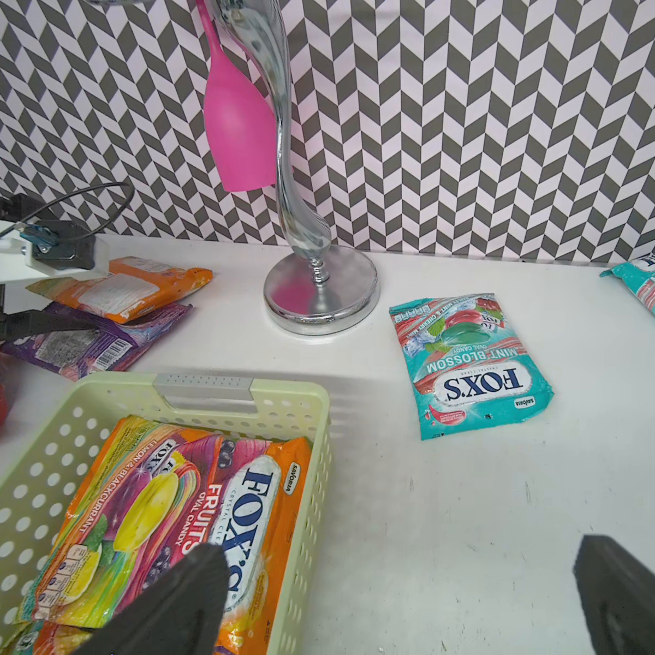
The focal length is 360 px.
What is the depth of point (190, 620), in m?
0.079
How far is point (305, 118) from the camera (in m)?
0.441
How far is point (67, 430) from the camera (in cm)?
29.9
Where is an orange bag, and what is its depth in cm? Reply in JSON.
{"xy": [142, 285], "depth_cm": 46.6}
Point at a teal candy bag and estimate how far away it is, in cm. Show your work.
Location: (481, 385)
Opposite edges: (410, 376), (523, 347)
Apparent size = √((523 − 410)² + (376 − 347)²) = 117 px
Physical size ≈ 13.0 cm
Distance from the camera = focal length × physical size / apparent size = 360 × 13.0 / 117 = 40.0 cm
